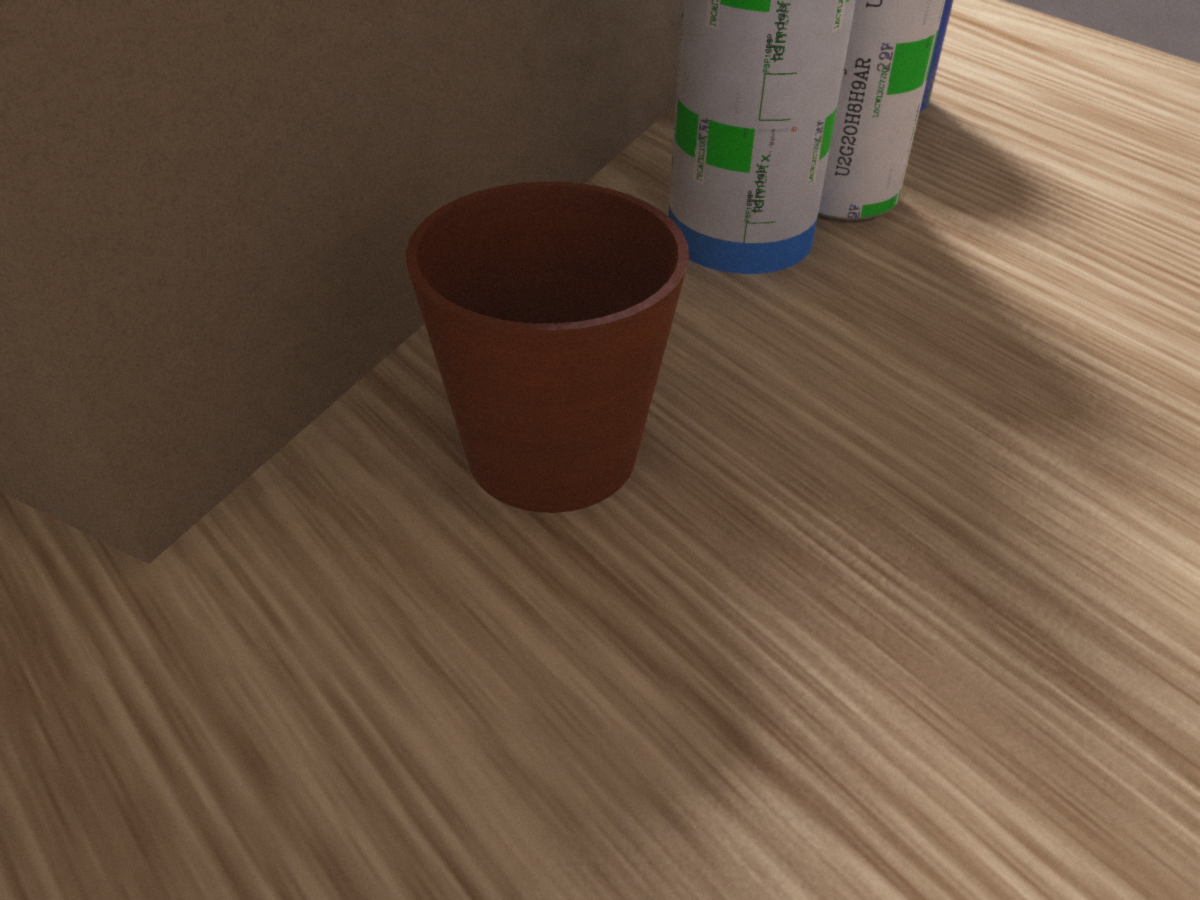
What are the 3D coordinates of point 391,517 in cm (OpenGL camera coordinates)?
(-6.6, -2.1, -32.6)

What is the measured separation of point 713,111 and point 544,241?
0.106 m

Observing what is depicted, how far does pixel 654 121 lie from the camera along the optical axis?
543mm

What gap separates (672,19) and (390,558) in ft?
1.119

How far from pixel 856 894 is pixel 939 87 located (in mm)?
483

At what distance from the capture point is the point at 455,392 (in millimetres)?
304

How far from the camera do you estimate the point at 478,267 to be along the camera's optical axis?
329 millimetres

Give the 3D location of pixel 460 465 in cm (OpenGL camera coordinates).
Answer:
(-4.7, -0.5, -34.5)

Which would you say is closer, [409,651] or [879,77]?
[409,651]

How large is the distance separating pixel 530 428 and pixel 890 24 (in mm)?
236

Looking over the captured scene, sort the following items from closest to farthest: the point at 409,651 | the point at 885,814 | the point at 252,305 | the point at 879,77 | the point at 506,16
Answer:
the point at 885,814 → the point at 409,651 → the point at 252,305 → the point at 506,16 → the point at 879,77

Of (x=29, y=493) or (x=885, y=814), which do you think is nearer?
(x=885, y=814)

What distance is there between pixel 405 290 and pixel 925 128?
0.312 m

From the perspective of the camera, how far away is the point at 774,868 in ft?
0.797

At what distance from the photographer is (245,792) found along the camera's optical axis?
0.837 ft

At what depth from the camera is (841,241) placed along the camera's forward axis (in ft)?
1.499

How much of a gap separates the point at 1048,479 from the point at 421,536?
0.681ft

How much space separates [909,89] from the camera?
0.428 meters

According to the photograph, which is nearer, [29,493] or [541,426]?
[541,426]

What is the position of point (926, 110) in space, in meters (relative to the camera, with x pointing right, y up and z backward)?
(0.178, 0.185, -0.561)

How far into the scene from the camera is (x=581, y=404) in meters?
0.291

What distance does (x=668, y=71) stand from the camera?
1.766 feet

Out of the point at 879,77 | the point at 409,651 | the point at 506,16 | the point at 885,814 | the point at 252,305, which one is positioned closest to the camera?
the point at 885,814
